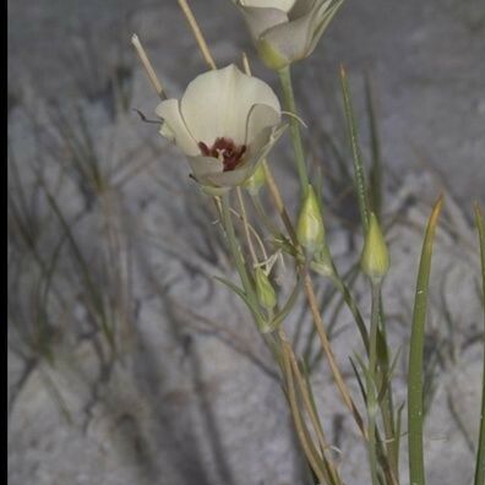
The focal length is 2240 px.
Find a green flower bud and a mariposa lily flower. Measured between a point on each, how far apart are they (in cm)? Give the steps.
Green flower bud: at (310, 224), depth ~ 72.2 cm
Mariposa lily flower: at (223, 126), depth ~ 73.3 cm
Offset across the image ~ 4.3 cm
Depth offset = 73.3 - 72.2 = 1.1 cm
Distance = sqrt(offset across the image**2 + depth offset**2) = sqrt(4.3**2 + 1.1**2) = 4.4 cm
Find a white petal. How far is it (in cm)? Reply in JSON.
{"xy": [223, 104], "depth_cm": 73.3}
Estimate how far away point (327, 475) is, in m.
0.810
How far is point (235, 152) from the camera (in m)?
0.735
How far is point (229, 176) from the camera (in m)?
0.706
